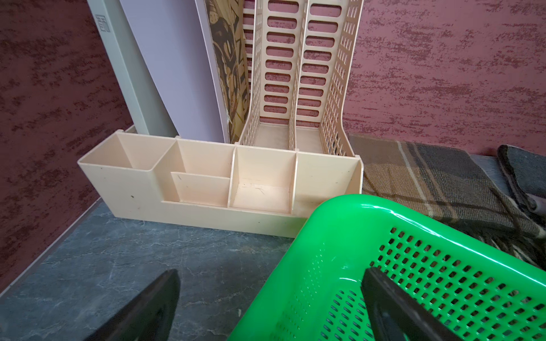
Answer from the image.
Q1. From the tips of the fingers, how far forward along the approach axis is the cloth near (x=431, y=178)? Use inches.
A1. Approximately 9.2 in.

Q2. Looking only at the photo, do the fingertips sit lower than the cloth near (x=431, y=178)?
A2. Yes.

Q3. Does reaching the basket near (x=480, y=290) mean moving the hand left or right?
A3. Right.

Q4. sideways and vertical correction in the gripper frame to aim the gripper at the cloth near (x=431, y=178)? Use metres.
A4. Right by 0.286 m, then down by 0.080 m.

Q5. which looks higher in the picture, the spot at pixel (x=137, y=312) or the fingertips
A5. The fingertips.

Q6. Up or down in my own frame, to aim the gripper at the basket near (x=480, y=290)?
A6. Down.

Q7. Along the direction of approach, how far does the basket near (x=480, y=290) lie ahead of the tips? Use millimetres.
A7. Approximately 33 mm.

